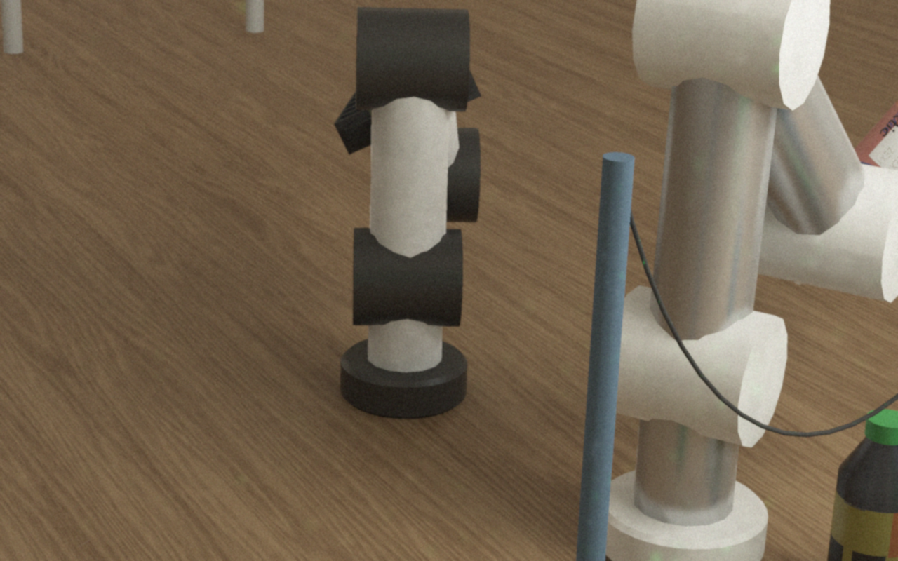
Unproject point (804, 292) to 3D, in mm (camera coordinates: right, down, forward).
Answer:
(361, 12, 1861)

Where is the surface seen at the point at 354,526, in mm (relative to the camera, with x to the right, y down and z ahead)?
(-71, 184, 1371)

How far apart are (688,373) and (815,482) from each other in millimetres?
258

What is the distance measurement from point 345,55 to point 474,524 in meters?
1.448

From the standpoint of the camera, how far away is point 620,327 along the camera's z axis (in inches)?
41.51

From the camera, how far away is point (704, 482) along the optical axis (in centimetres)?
130.5

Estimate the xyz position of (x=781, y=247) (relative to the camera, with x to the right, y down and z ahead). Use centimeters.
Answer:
(24.2, -2.4, 133.4)

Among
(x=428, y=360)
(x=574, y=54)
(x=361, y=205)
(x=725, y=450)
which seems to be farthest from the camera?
(x=574, y=54)

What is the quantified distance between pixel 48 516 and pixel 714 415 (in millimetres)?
501

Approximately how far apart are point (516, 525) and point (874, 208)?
1.160 feet

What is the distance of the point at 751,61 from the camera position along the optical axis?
1.186 meters

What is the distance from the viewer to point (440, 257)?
1522 mm

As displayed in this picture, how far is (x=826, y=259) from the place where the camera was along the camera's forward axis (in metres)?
1.320

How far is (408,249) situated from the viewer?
151.9cm

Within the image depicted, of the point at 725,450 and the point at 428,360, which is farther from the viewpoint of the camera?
the point at 428,360

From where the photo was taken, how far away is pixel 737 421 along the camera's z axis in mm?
1255

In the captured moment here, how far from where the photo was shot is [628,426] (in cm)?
155.0

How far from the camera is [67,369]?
63.88 inches

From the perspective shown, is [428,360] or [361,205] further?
[361,205]

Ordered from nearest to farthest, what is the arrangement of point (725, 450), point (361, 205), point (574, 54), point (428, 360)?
1. point (725, 450)
2. point (428, 360)
3. point (361, 205)
4. point (574, 54)

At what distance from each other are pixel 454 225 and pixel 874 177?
2.501ft

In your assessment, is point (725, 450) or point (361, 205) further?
point (361, 205)

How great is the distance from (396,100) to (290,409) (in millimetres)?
281
